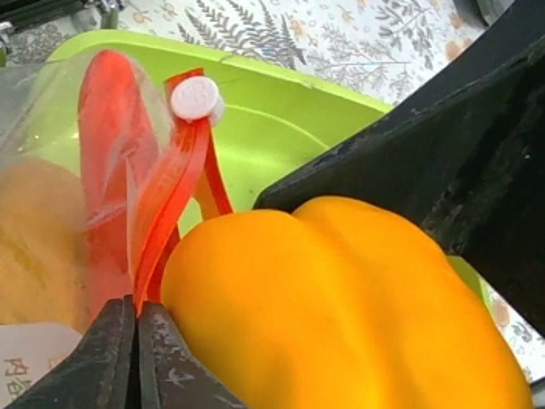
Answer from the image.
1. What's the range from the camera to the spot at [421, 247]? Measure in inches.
~5.7 inches
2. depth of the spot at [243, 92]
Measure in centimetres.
~44.7 centimetres
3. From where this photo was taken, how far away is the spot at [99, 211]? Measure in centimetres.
~16.0 centimetres
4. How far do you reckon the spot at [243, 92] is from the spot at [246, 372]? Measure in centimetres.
~34.2 centimetres
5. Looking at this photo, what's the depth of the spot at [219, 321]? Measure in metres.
~0.128 metres
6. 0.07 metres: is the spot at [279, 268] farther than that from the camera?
Yes
